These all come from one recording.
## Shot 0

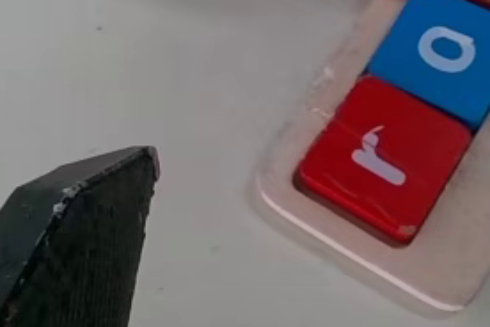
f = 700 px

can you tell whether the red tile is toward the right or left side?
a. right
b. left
a.
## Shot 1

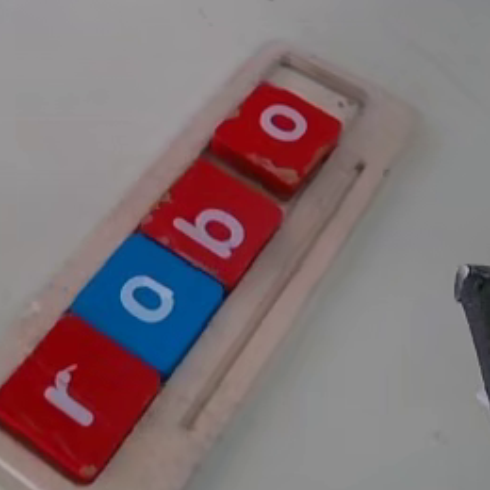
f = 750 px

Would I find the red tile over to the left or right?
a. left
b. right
a.
